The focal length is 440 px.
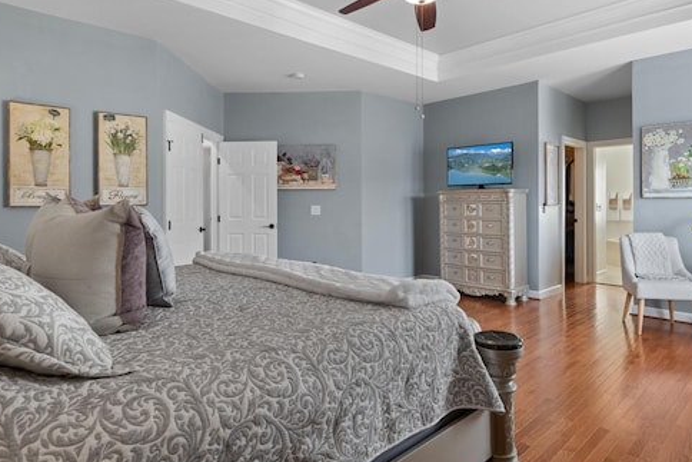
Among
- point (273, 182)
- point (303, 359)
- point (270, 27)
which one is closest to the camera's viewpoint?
point (303, 359)

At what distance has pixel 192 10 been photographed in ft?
10.2

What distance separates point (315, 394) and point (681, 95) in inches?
189

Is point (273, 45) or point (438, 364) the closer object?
point (438, 364)

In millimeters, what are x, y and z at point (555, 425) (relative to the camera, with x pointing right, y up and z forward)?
(1074, -993, 2305)

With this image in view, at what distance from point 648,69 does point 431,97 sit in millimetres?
2441

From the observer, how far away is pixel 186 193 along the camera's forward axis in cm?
447

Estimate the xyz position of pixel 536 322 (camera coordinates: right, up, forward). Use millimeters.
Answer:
(1839, -874, 4275)

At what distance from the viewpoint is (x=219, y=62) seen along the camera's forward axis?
4251 mm

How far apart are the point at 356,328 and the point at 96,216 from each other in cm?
81

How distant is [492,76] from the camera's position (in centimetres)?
488

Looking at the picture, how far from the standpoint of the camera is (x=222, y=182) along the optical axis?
5.25 metres

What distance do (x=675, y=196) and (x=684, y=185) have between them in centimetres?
13

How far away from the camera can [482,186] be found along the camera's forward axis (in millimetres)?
5655

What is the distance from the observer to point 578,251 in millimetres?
6467

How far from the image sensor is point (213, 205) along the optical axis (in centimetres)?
526

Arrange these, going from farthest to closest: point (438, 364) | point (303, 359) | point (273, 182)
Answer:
point (273, 182) → point (438, 364) → point (303, 359)

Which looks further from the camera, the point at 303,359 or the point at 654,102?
the point at 654,102

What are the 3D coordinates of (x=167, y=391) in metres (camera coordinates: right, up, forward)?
(-0.35, -0.31, 0.87)

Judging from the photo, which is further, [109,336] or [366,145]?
[366,145]

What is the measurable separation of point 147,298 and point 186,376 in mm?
685

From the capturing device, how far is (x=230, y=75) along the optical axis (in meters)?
4.69

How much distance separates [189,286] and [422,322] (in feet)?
3.39
